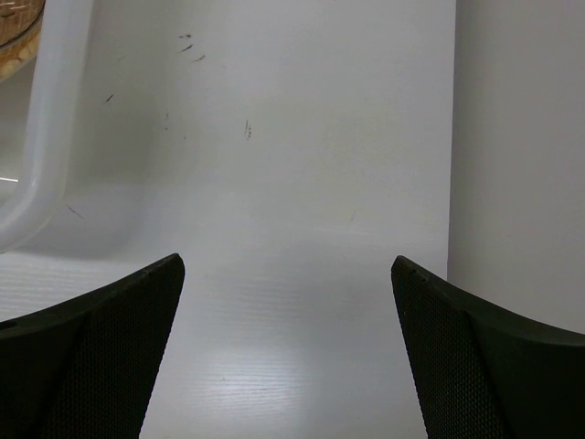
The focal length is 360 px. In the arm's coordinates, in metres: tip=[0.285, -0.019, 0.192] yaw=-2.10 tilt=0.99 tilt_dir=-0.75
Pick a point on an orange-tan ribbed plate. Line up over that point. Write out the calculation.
Orange-tan ribbed plate: at (21, 16)
Spot straight below the gripper: (233, 253)
Gap right in the picture ≈ -0.157 m
Gap up in the picture ≈ 0.170 m
Picture right, in the arm's axes = (cos(yaw), sin(yaw)) = (cos(-2.10), sin(-2.10)) = (-0.505, -0.863)
Picture up, in the arm's axes = (-sin(yaw), cos(yaw)) = (0.863, -0.505)
Move = gap right × picture right + gap up × picture up = -0.157 × (-0.505, -0.863) + 0.170 × (0.863, -0.505) = (0.226, 0.050) m
Target = tip + move = (0.285, -0.019) + (0.226, 0.050) = (0.511, 0.031) m
Distance to move = √(0.226² + 0.050²) = 0.231 m
Lined up before the move (within 0.02 m)? 0.231 ≥ 0.02, so no
